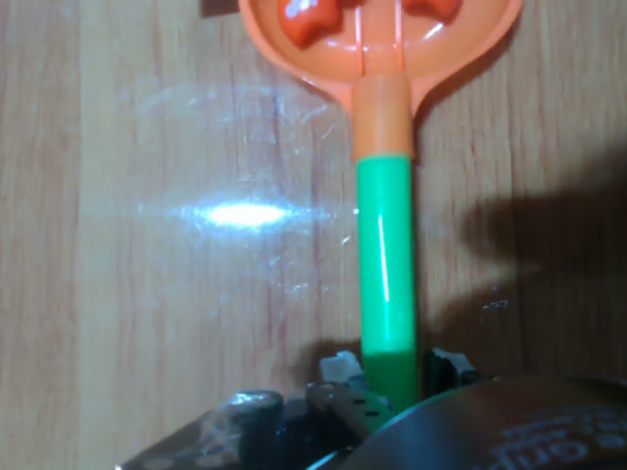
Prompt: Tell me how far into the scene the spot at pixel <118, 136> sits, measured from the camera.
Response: 24.9 centimeters.

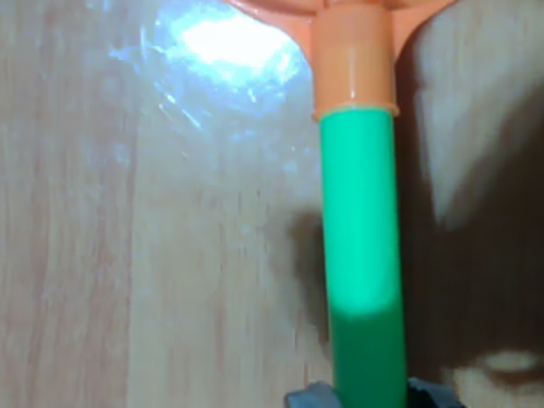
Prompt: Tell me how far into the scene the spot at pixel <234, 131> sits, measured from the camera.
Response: 26.5 centimeters.

